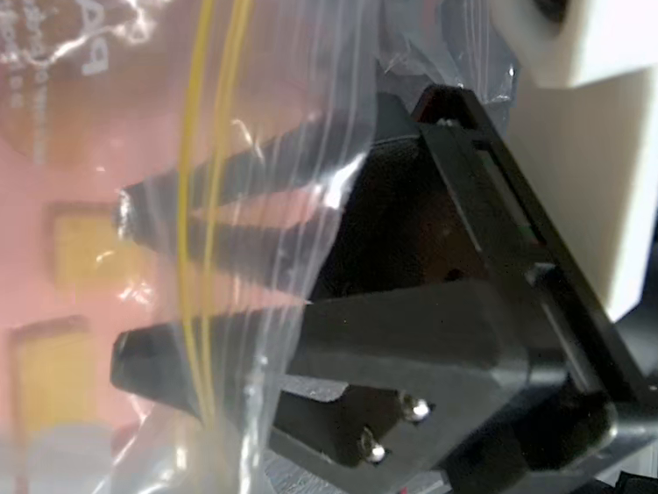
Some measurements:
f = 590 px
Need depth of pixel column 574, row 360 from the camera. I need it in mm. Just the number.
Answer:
130
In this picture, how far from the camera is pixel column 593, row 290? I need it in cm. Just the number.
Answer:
14
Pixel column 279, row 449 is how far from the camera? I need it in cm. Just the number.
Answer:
15
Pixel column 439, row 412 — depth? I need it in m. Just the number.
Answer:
0.13
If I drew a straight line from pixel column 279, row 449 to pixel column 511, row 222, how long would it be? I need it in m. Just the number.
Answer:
0.08
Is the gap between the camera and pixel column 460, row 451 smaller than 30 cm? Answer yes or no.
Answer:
yes
